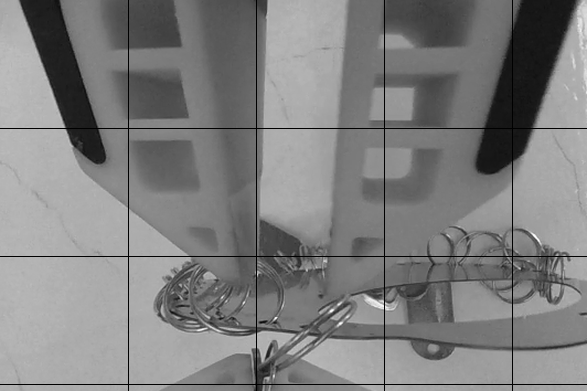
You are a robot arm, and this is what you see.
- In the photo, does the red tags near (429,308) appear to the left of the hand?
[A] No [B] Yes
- A
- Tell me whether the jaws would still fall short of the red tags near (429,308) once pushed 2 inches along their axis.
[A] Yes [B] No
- A
